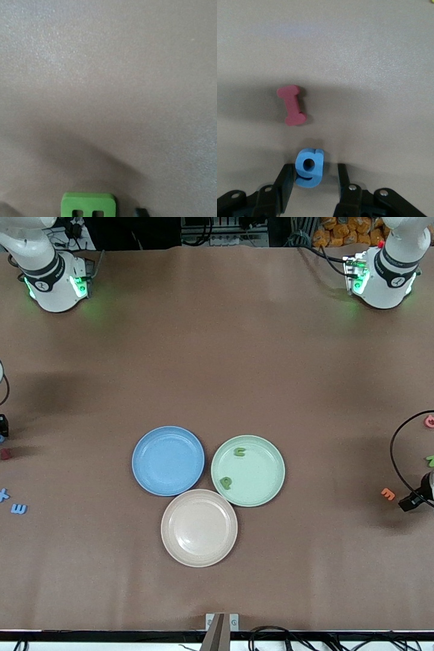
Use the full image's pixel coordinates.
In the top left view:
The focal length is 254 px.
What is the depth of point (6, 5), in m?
0.137
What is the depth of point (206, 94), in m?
0.138
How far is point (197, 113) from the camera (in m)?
0.140
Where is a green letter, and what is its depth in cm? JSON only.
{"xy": [89, 214], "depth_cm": 14.5}
